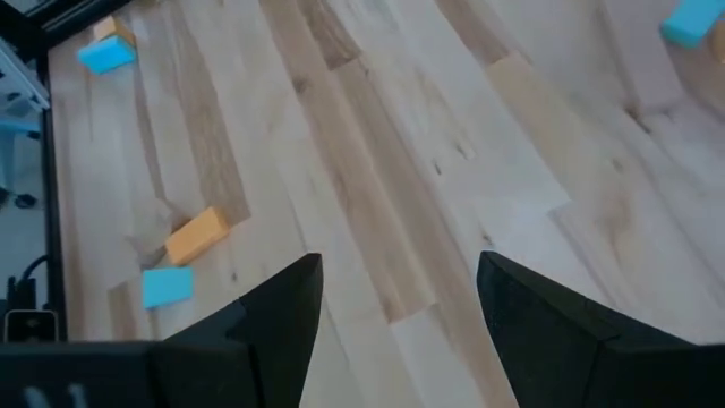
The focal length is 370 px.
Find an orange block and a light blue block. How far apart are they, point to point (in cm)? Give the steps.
Orange block: pixel (197, 236), depth ≈ 35.6 cm
Light blue block: pixel (170, 281), depth ≈ 35.0 cm
Offset in the image plane ≈ 4.9 cm
Depth offset = 35.6 - 35.0 = 0.6 cm
Straight-line distance = √(offset in the image plane² + depth offset²) = √(4.9² + 0.6²) = 4.9 cm
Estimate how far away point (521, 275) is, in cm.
8.7
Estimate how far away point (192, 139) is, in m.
0.415
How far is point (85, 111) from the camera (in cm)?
47.8
